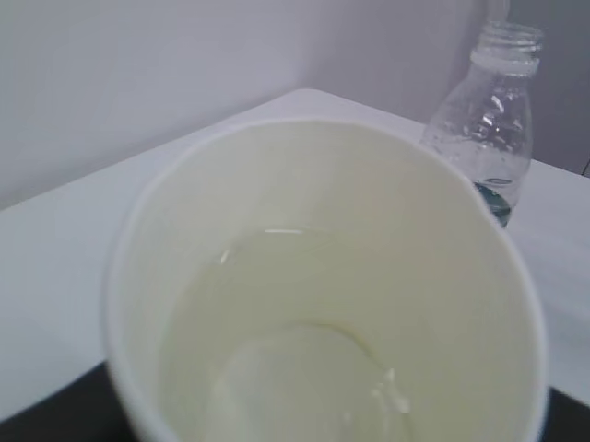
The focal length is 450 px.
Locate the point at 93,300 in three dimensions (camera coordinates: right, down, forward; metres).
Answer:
(-0.116, 0.055, 0.263)

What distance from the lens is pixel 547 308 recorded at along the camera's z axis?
0.301 meters

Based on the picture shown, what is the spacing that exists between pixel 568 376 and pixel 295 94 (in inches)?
17.43

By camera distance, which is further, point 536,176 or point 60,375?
point 536,176

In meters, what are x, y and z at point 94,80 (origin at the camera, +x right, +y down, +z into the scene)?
(-0.156, -0.098, 0.355)

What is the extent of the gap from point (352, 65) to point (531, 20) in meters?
0.930

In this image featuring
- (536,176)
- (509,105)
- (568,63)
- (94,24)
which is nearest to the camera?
(509,105)

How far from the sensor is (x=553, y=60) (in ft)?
4.400

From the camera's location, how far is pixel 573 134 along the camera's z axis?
1411 mm

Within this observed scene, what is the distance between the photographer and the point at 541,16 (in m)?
1.324

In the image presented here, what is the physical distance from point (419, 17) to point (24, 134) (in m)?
0.743

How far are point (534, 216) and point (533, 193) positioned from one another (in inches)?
1.82

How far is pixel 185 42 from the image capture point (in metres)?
0.412

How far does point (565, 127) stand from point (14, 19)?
1515mm

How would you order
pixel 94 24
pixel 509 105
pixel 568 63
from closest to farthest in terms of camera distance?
pixel 509 105 < pixel 94 24 < pixel 568 63

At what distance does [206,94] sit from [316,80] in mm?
221

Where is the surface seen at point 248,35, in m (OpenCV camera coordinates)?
(-0.049, -0.179, 0.478)

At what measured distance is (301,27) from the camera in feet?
1.824

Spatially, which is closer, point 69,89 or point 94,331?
point 94,331

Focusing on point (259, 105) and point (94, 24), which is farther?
point (259, 105)

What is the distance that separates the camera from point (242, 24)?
46.3 cm

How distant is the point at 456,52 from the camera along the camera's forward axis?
1149 mm

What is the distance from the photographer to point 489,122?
222mm
